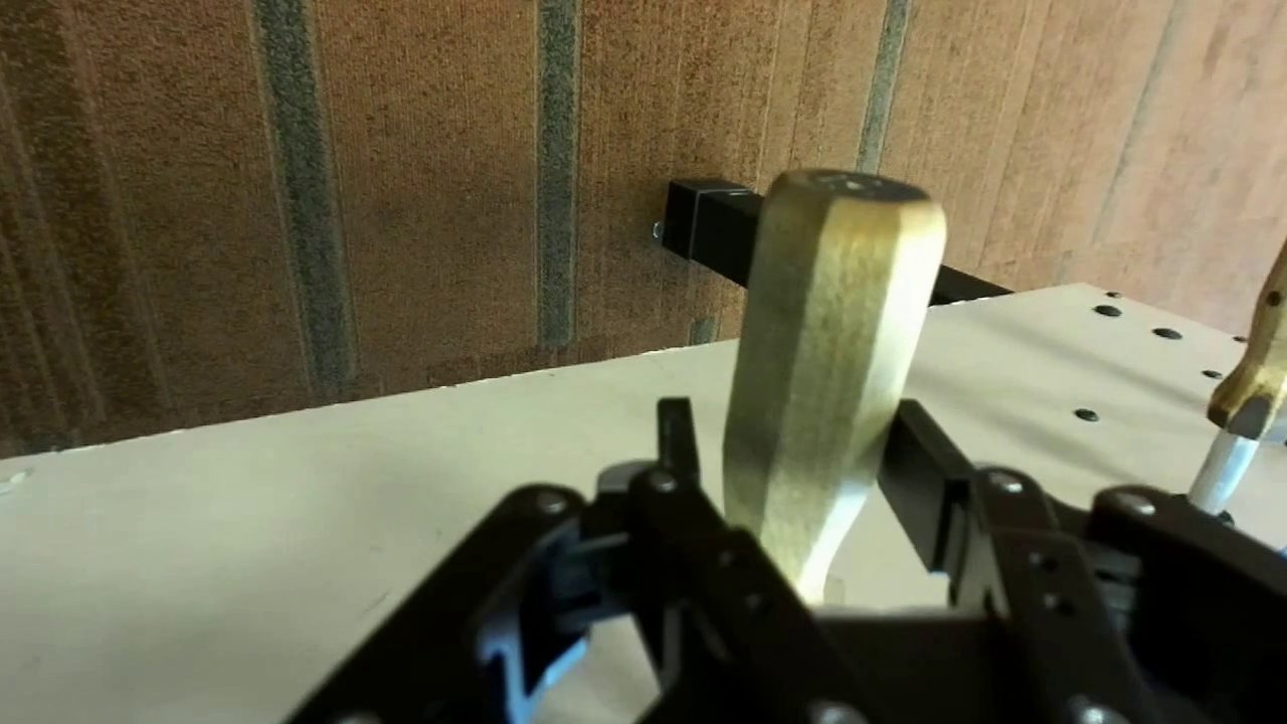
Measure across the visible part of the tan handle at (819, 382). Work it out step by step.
True size: about 3.3 cm
Endpoints: (737, 359), (896, 404)
Size in the image = sqrt((896 - 737)^2 + (404 - 359)^2) = 165 px
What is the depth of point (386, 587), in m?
0.27
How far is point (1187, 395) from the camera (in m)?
0.52
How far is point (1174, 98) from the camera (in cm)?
180.9
